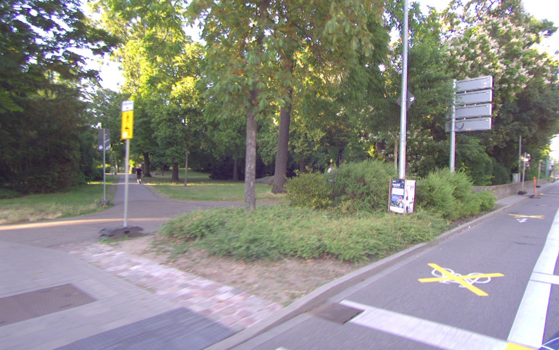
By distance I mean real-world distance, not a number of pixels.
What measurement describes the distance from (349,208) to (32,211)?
10382mm

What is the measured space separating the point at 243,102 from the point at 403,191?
16.0 feet

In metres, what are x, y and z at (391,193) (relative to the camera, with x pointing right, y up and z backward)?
(3.09, -0.49, -9.72)

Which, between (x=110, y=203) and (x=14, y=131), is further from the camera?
(x=14, y=131)

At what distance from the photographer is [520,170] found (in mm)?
36411

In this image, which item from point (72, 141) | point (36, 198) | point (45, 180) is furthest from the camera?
point (72, 141)

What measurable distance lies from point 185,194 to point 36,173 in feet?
24.7

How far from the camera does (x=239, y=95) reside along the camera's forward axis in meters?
8.42

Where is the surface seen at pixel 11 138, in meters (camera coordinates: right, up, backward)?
(-12.53, 1.65, -16.06)

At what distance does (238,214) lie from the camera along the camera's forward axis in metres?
7.60

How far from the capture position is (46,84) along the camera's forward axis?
17.3 m

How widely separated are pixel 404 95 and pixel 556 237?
4.70m

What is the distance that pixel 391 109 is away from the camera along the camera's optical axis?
14.2 m

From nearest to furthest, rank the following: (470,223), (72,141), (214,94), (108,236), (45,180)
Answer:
(108,236) → (214,94) → (470,223) → (45,180) → (72,141)

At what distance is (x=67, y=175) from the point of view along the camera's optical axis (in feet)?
63.7

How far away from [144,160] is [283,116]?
37279mm

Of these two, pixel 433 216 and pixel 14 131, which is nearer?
pixel 433 216

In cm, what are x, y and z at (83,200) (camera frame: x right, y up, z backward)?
(-845, -104, -1483)

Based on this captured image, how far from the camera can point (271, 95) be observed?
24.5 feet

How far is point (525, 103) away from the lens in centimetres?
2538

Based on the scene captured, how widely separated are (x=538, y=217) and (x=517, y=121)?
15.5 m

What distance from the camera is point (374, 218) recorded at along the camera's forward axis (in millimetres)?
8162

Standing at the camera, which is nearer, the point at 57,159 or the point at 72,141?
the point at 57,159
